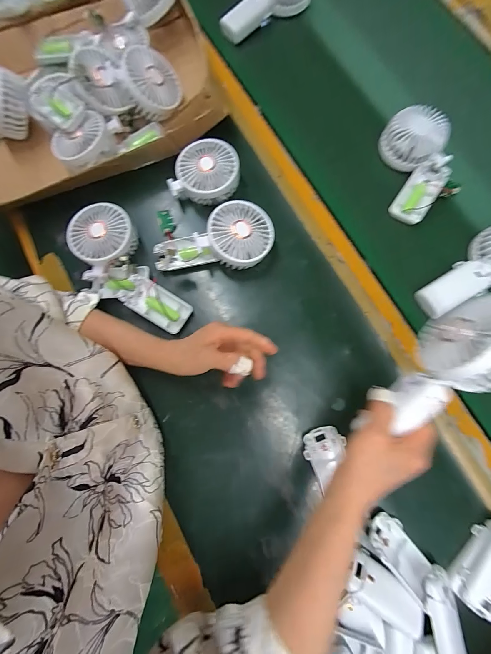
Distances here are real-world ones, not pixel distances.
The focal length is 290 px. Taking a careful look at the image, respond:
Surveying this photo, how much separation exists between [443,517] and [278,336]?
11.80 inches

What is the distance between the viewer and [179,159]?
1.381 feet

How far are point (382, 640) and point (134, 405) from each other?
37.2 centimetres

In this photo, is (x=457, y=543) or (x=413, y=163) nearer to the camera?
(x=457, y=543)

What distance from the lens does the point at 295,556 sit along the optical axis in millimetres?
264

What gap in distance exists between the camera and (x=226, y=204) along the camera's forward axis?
39.2 centimetres

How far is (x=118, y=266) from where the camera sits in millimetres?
424

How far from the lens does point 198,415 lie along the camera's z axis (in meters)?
0.386

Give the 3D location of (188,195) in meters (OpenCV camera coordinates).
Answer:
(-0.087, -0.199, 0.439)

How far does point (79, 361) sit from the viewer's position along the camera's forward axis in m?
0.299

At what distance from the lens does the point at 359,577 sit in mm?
322

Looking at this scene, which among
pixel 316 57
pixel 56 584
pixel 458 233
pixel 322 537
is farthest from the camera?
pixel 316 57

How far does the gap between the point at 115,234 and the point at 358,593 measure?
0.526m

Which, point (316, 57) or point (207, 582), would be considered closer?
point (207, 582)

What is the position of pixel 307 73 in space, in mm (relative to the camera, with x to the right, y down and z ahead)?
(106, -433, 495)

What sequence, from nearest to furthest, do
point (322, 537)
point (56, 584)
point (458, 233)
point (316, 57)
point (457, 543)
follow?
point (56, 584), point (322, 537), point (457, 543), point (458, 233), point (316, 57)

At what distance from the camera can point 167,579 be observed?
0.367 meters

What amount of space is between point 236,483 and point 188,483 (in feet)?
0.204

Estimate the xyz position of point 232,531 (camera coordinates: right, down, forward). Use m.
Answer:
(-0.016, 0.254, 0.359)

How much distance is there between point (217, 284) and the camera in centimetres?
42.3

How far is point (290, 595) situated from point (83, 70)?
66.5cm

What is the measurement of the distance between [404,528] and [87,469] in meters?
0.364
